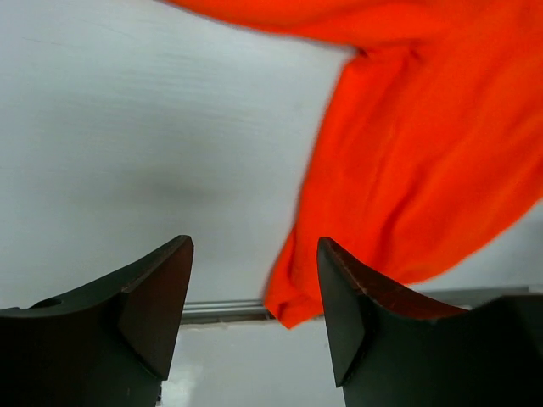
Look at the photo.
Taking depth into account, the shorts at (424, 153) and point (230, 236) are 19 cm apart.
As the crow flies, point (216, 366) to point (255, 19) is 35 cm.
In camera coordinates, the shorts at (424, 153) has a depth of 30 cm.
